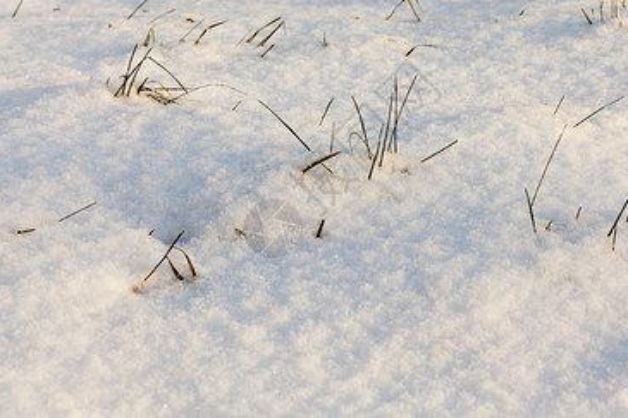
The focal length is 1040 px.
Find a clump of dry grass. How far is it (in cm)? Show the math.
Pixel: (169, 264)
Opposite edges: (135, 291), (184, 252)
Size in the image = √((184 − 135)² + (291 − 252)²) = 63 px
Physical size ≈ 4.9 cm
Depth = focal length × physical size / size in the image = 1040 × 4.9 / 63 = 80.9 cm
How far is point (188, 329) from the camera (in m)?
0.762
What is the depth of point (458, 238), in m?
0.848
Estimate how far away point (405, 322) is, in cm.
77.4
